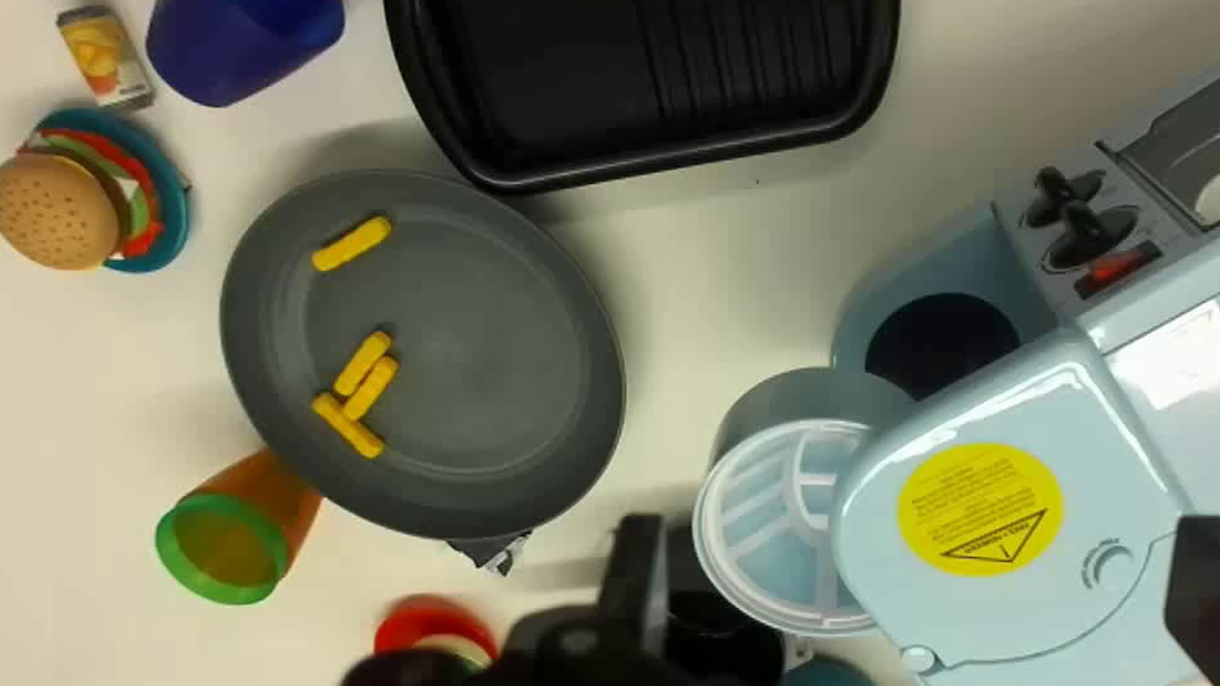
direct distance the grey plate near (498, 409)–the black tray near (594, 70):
23 cm
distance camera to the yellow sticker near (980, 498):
38 cm
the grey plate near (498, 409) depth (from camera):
64 cm
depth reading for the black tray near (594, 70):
52 cm
